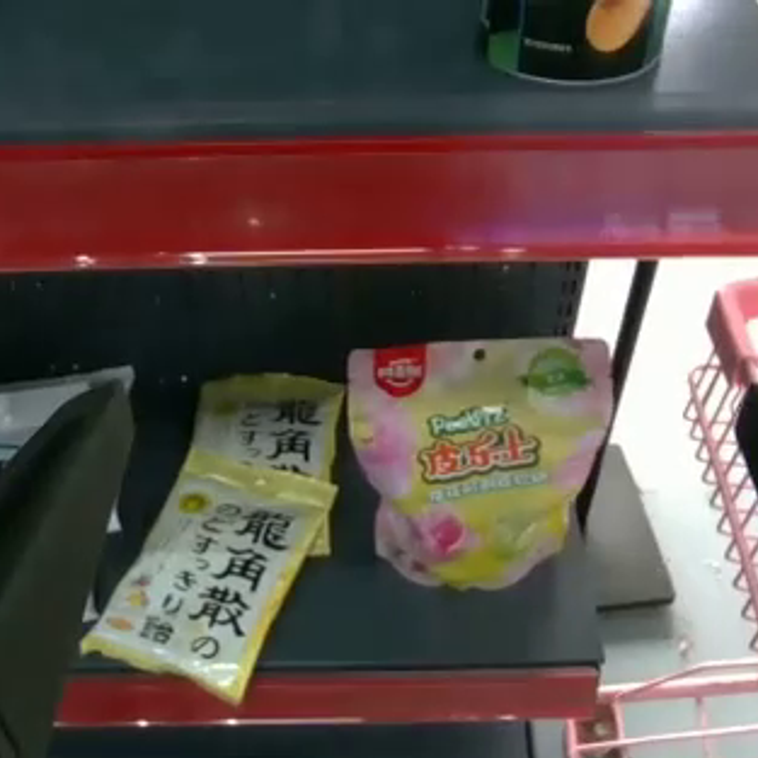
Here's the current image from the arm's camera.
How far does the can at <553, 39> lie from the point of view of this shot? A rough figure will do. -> Roughly 26 centimeters from the viewpoint.
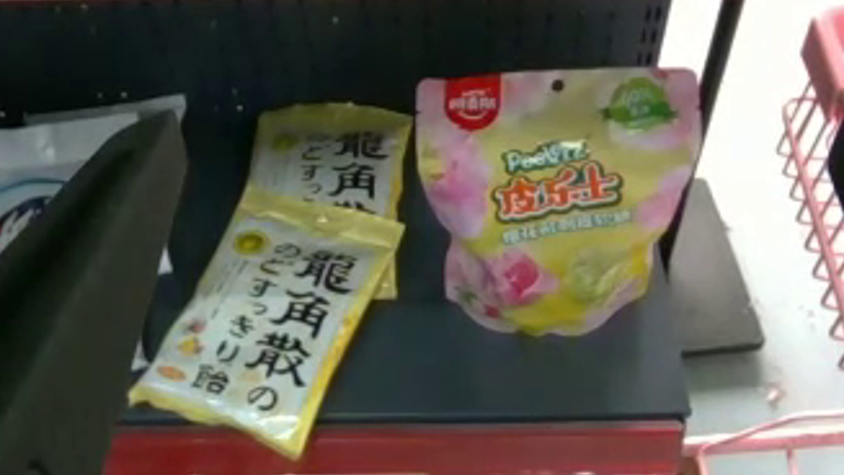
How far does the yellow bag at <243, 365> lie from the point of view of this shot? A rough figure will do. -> Roughly 57 centimeters from the viewpoint.
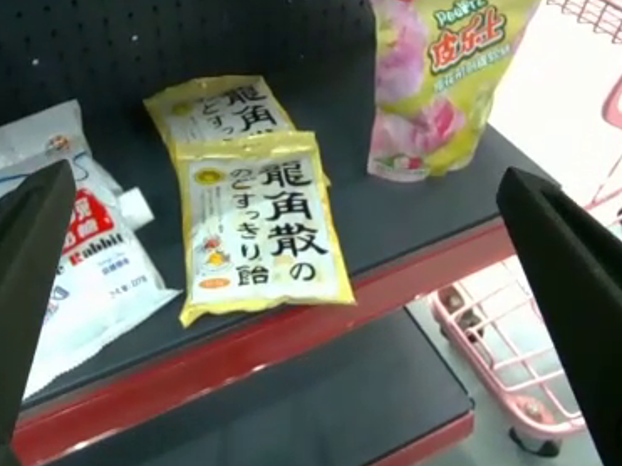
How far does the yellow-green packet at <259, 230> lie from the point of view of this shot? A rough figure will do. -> Roughly 45 centimeters from the viewpoint.
